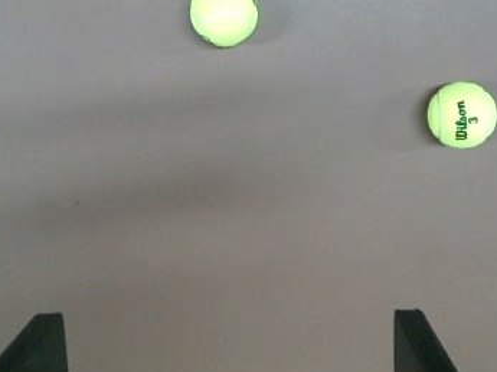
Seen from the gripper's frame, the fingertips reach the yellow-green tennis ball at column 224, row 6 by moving 2.7 centimeters to the left, 12.2 centimeters up and 38.4 centimeters forward.
